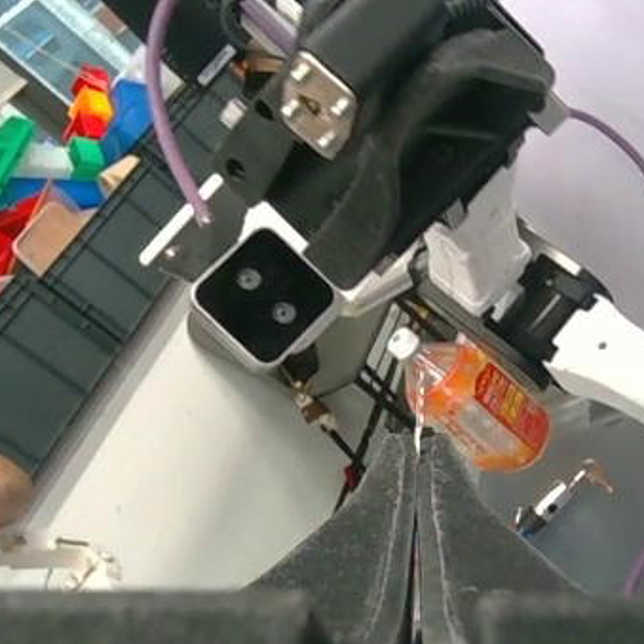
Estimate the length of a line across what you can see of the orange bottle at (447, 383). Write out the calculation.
Actual size ≈ 20.3 cm
Edges: (391, 336), (536, 456)
Size in the image = √((536 - 391)² + (456 - 336)²) = 188 px
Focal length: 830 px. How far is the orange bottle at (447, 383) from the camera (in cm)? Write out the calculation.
Distance from the camera = focal length × actual size / size in the image = 830 × 20.3 / 188 = 89.6 cm
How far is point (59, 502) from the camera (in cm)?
209.5
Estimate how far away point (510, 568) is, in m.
0.084
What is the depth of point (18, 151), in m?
2.486
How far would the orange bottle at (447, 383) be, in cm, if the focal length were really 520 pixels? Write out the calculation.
Distance from the camera = focal length × actual size / size in the image = 520 × 20.3 / 188 = 56.1 cm
